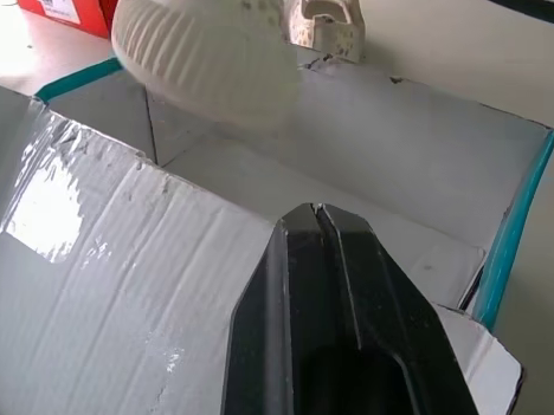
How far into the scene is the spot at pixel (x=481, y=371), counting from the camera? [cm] 11.4cm
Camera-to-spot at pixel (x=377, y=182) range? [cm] 27.9cm
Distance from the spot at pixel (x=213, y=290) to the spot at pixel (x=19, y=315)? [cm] 8.3cm
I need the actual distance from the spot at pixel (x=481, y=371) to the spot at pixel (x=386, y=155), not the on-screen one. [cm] 16.7cm
